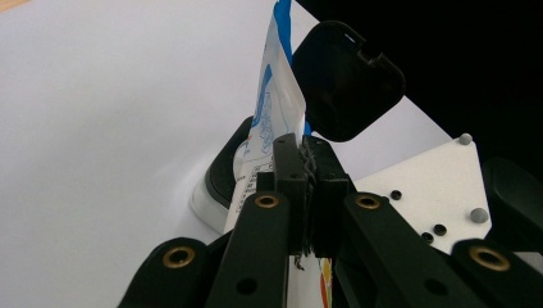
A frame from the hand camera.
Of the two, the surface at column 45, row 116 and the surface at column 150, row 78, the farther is the surface at column 150, row 78.
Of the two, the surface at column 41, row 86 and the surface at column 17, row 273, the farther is the surface at column 41, row 86.
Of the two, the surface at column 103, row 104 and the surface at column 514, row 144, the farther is the surface at column 514, row 144.
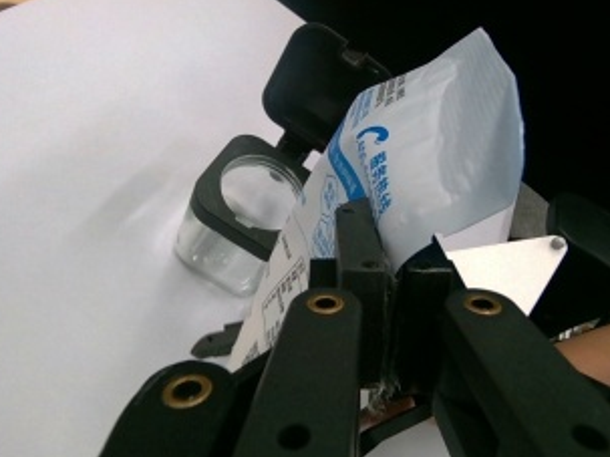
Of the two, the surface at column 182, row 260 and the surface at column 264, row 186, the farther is the surface at column 264, row 186.
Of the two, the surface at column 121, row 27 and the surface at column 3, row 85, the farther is the surface at column 121, row 27.
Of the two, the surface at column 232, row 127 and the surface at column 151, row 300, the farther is the surface at column 232, row 127.
